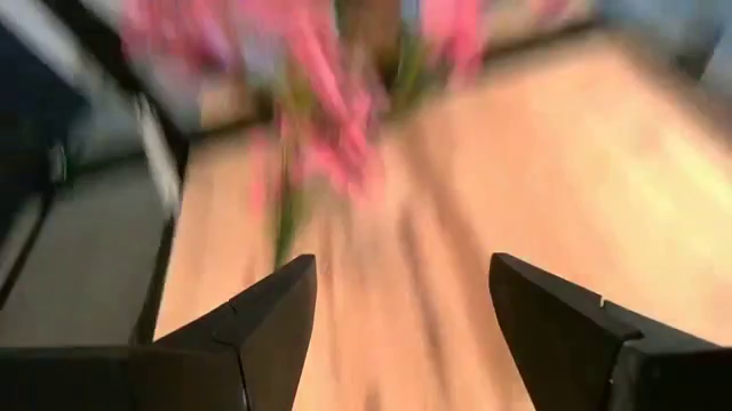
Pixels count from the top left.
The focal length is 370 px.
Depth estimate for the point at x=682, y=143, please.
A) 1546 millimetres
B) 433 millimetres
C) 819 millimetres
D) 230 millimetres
B)
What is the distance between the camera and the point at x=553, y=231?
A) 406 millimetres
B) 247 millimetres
A)
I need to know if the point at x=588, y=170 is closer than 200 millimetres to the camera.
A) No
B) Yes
A)
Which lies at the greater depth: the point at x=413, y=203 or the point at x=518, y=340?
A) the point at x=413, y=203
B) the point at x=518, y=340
A)
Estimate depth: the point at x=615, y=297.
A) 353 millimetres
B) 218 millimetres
A)
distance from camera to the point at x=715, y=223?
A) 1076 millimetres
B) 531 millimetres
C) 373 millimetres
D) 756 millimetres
C)
